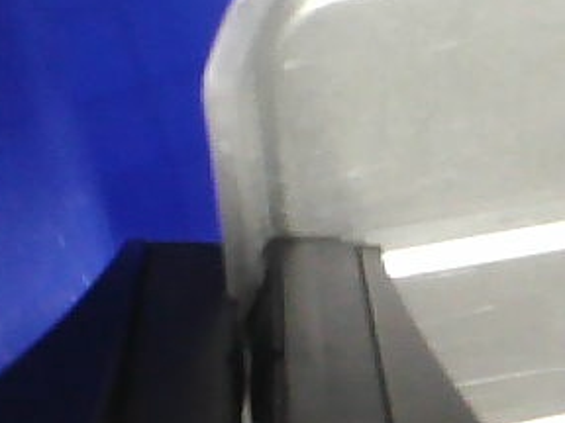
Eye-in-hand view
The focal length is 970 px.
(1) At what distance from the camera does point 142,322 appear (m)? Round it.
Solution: 0.10 meters.
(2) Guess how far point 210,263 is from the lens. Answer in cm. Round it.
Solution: 11 centimeters.
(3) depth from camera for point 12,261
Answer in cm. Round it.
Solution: 30 centimeters.
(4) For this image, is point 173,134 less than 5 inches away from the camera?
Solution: No.
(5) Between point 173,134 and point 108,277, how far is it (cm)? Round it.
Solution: 20 centimeters.
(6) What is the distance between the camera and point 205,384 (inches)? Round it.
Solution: 4 inches.
